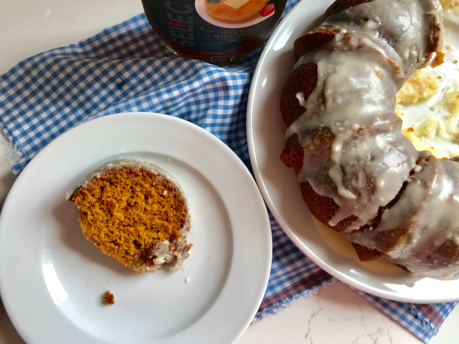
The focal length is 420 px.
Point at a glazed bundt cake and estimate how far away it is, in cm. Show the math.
Location: (135, 215)
Edges: (88, 175), (187, 257)
Size in pixels = sqrt((187 - 88)**2 + (257 - 175)**2) = 129 px
Actual size ~ 9.0 cm
Depth = focal length * actual size / size in pixels = 420 * 9.0 / 129 = 29.3 cm
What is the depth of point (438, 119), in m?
0.329
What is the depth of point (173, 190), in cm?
29.7
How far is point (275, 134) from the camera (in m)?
0.303
